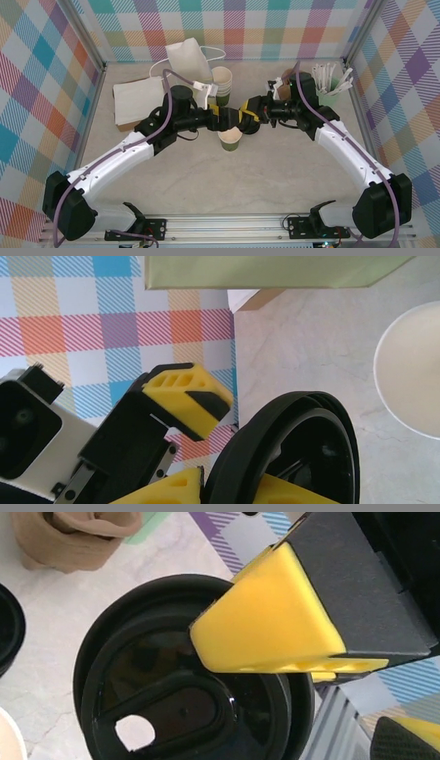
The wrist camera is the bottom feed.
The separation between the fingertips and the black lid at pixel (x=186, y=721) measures 1.6 in.
